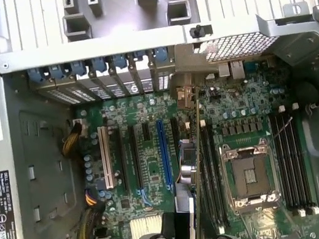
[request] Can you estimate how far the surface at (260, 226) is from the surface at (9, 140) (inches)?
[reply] They're about 12.7 in apart.
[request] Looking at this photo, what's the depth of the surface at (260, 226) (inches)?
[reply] Maybe 13.0 in.
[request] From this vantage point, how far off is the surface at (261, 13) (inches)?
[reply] Looks like 15.4 in.
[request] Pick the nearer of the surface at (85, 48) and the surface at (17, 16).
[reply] The surface at (85, 48) is closer.
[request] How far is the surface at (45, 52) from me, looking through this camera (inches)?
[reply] Depth: 8.1 in.
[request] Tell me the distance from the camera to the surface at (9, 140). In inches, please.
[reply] About 8.0 in.
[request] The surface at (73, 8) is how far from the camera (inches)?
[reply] The surface at (73, 8) sits about 14.4 in away.
